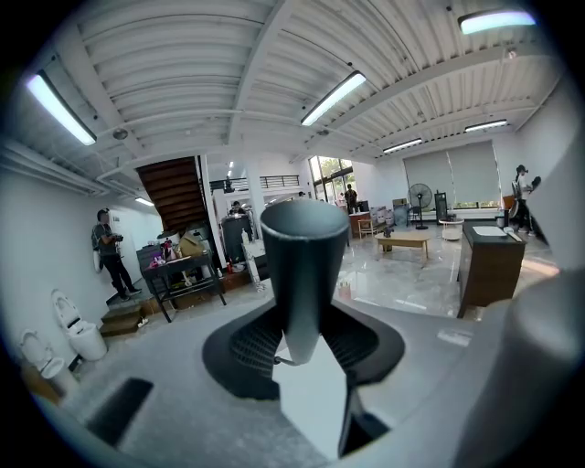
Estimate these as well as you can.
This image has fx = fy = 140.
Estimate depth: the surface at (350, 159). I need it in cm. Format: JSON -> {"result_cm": 427.2}
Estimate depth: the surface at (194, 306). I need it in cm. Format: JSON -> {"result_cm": 181.6}
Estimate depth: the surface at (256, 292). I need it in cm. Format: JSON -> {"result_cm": 214.2}
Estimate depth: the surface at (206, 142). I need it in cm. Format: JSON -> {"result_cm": 198.6}
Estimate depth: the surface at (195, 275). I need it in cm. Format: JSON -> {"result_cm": 217.6}
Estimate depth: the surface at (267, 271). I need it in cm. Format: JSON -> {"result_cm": 224.7}
